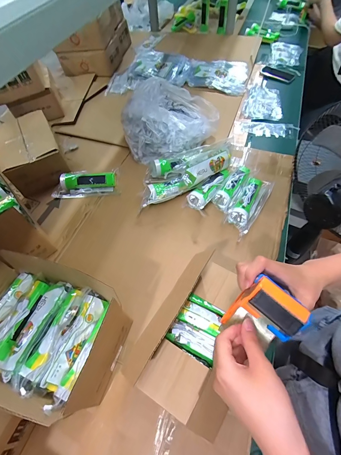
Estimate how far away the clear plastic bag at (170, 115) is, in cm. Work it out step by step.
Opposite edges: (121, 119), (219, 119)
Actual size: about 34.4 cm
Size in the image = 219 - 121 = 98 px
Focal length: about 240 px
Distance = focal length * actual size / size in the image = 240 * 34.4 / 98 = 84.2 cm
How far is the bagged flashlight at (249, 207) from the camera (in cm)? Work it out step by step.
Opposite edges: (273, 183), (239, 236)
Actual size: about 18.3 cm
Size in the image = sqrt((273 - 239)^2 + (236 - 183)^2) = 63 px
Distance = focal length * actual size / size in the image = 240 * 18.3 / 63 = 69.7 cm
